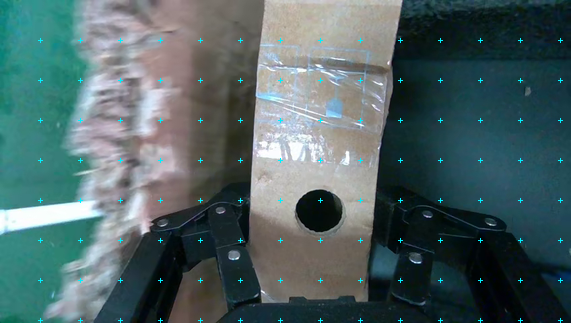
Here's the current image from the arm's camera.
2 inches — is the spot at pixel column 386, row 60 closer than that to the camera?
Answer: no
